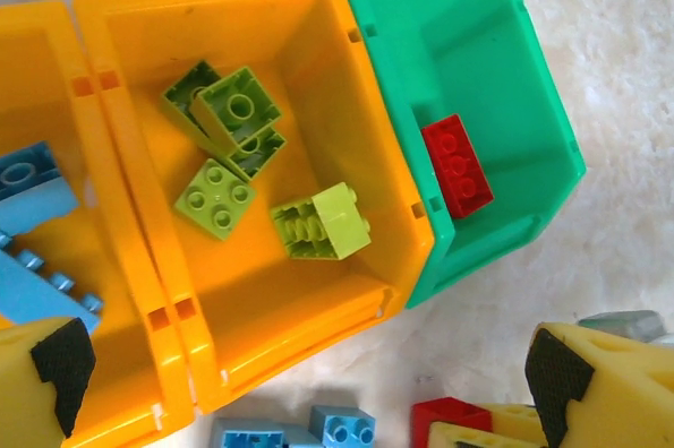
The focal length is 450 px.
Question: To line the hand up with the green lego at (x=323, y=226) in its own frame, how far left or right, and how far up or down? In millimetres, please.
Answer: Move 7 mm right and 39 mm down.

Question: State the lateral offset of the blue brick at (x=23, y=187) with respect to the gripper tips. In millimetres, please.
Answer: 122 mm left or so.

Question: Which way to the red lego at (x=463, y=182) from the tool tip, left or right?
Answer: From what I can see, right.

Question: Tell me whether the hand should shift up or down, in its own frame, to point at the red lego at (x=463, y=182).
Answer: It's down in the gripper's frame.

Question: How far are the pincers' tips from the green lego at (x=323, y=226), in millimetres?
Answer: Around 116 mm to the green lego at (x=323, y=226).

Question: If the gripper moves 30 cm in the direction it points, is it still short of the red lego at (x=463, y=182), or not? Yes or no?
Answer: no

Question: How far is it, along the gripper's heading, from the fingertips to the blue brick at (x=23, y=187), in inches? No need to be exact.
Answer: Around 4 in forward.

